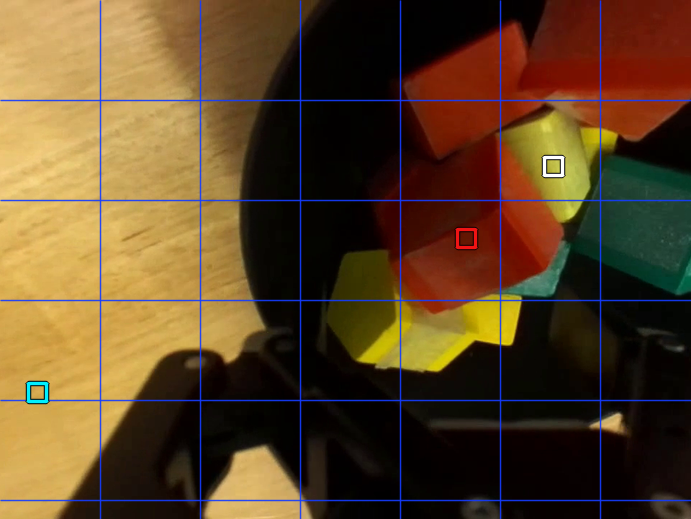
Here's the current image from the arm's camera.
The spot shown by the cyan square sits 0.23 metres from the camera.
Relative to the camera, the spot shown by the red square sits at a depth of 0.14 metres.
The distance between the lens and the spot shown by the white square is 0.16 metres.
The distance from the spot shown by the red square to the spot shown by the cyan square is 0.20 metres.
